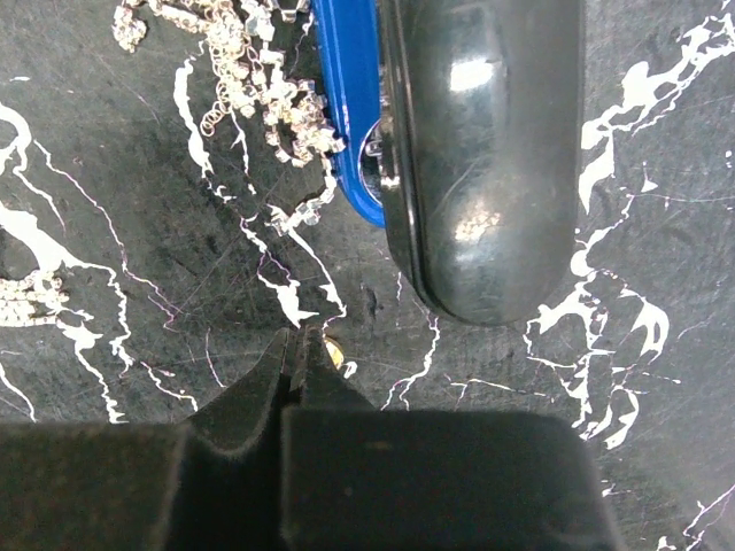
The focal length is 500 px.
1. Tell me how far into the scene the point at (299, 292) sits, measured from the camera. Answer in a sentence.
It's roughly 15.0 cm from the lens.
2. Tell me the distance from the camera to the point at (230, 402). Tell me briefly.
Approximately 8.6 cm.
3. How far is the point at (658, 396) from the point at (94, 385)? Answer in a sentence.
It comes to 21.2 cm.
